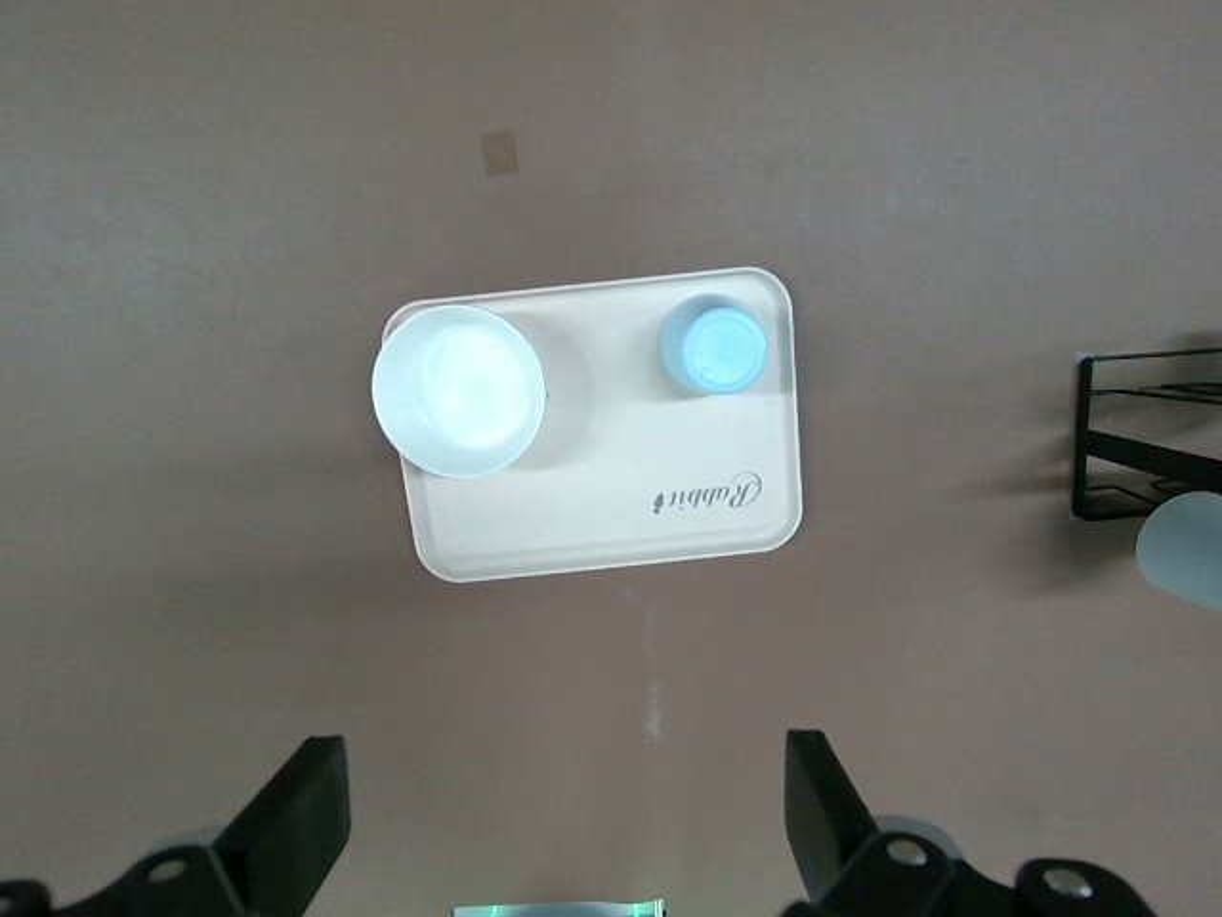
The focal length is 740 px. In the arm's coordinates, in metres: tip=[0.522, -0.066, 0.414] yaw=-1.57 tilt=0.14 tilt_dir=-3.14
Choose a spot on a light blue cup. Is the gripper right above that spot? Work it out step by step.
Light blue cup: at (715, 344)
Going straight down, the gripper lands at: (602, 423)
Offset right in the image ≈ 0.075 m
Offset up in the image ≈ 0.064 m
Image right, in the arm's axes = (cos(yaw), sin(yaw)) = (cos(-1.57), sin(-1.57)) = (0.001, -1.000)
Image up, in the arm's axes = (-sin(yaw), cos(yaw)) = (1.000, 0.001)
Move = offset right × image right + offset up × image up = 0.075 × (0.001, -1.000) + 0.064 × (1.000, 0.001) = (0.064, -0.075) m
New position = tip + move = (0.522, -0.066) + (0.064, -0.075) = (0.586, -0.141) m
Distance to move = √(0.064² + (-0.075)²) = 0.099 m
Lined up (within 0.02 m)? 0.099 ≥ 0.02, so no
